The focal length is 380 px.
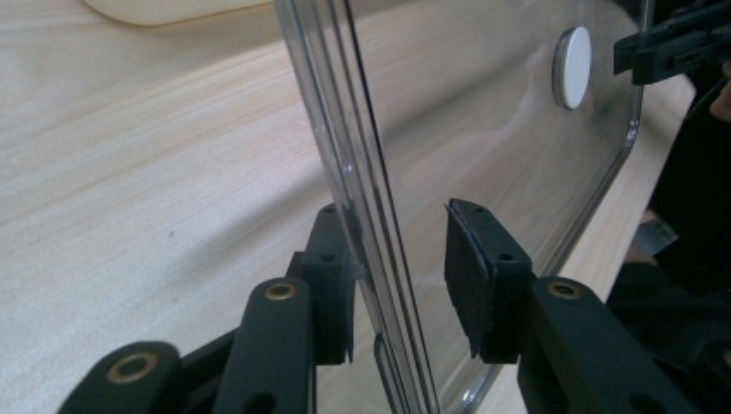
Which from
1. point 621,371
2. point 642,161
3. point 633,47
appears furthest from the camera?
point 642,161

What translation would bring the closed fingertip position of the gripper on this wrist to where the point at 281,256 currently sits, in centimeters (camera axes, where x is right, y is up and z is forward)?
(-4.4, -1.3, 4.0)

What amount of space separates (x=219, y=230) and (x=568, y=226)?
21.2cm

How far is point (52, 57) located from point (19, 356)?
115mm

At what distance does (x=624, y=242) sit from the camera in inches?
9.94

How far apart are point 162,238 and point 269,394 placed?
0.110 meters

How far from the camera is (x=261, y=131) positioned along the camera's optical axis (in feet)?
0.575

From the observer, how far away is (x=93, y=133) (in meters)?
0.144

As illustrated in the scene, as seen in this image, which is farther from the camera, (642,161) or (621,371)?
(642,161)

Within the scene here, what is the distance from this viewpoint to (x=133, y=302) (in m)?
0.125

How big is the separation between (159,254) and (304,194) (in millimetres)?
63

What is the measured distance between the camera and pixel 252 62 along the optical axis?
0.626 feet

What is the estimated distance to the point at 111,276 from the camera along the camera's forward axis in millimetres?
126

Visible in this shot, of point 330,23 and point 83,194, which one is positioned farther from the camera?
point 83,194

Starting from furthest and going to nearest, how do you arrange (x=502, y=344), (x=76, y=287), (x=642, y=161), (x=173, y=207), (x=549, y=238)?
(x=642, y=161), (x=549, y=238), (x=173, y=207), (x=76, y=287), (x=502, y=344)

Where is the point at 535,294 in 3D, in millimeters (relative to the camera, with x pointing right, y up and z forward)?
(32, -16, 70)

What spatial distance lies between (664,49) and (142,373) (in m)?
0.315

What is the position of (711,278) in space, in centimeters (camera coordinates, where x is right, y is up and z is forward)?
(40.3, -8.3, 43.3)

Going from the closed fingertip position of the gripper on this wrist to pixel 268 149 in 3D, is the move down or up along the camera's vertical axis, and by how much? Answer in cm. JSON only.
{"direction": "up", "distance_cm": 3.4}

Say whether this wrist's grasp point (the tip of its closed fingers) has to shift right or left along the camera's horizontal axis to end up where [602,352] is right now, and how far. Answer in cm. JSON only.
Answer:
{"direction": "right", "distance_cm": 2.5}

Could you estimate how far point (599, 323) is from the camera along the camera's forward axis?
0.061 metres

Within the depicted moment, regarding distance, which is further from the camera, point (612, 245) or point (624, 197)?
point (624, 197)

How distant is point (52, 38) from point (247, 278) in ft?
0.423

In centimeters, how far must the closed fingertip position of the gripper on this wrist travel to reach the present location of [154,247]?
9.0

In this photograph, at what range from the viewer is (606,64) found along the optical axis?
277 mm

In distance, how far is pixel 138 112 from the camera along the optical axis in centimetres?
15.5

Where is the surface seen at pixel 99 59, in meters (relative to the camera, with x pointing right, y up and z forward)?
(-0.114, 0.063, 0.158)
